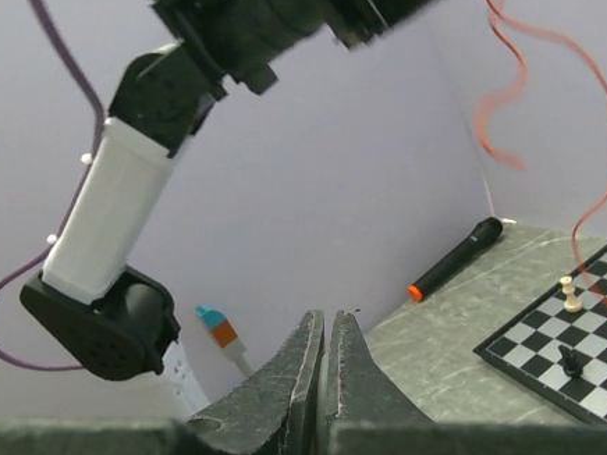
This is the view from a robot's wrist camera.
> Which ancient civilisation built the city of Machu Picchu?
Machu Picchu was built by the Inca civilisation in the fifteenth century.
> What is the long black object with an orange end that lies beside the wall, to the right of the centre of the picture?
The object is a microphone.
> With the spot at (489, 304) as zero, what's the depth of the spot at (446, 216)?
19.5 cm
> Has the spot at pixel (457, 259) got more than 200 cm of space between it and the camera?
no
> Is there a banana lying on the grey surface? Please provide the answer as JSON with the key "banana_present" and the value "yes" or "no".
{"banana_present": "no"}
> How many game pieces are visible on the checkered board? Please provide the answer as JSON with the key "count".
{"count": 2}
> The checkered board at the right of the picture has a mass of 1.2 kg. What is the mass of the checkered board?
The mass of the checkered board is 1.2 kg.
